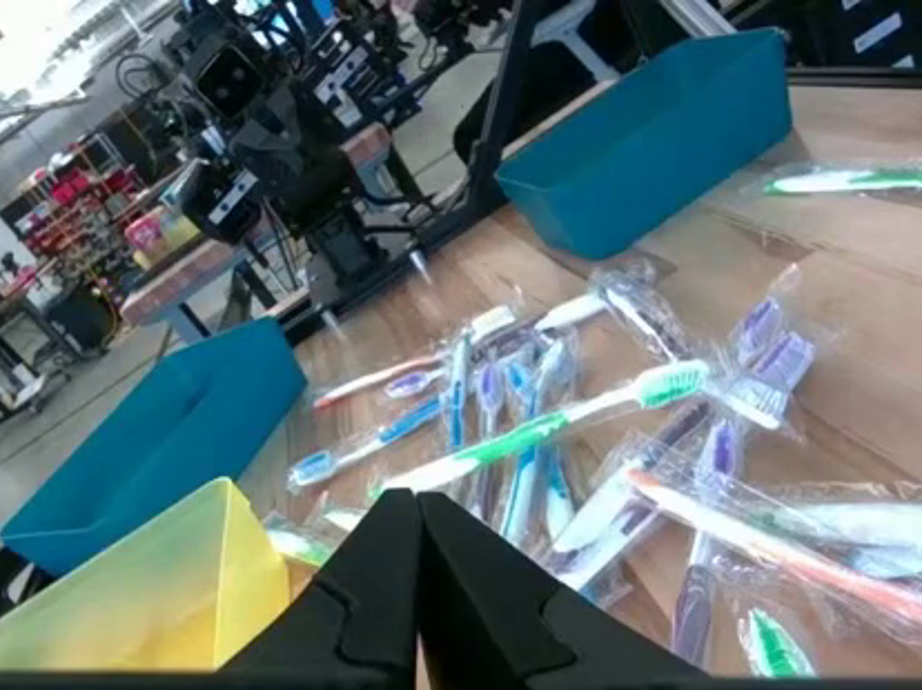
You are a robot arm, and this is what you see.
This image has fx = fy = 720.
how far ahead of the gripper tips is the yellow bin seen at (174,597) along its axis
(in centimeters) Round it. 31
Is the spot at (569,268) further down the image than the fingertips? no
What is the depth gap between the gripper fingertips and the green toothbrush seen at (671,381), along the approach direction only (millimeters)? 226
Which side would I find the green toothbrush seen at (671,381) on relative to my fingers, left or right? right
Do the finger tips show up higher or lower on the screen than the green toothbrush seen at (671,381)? lower
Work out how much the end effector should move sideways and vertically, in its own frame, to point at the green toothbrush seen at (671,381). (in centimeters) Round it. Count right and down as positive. 14, 5
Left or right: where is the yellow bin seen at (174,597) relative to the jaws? left
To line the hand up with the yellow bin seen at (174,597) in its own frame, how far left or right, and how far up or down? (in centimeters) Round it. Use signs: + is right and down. -13, 23
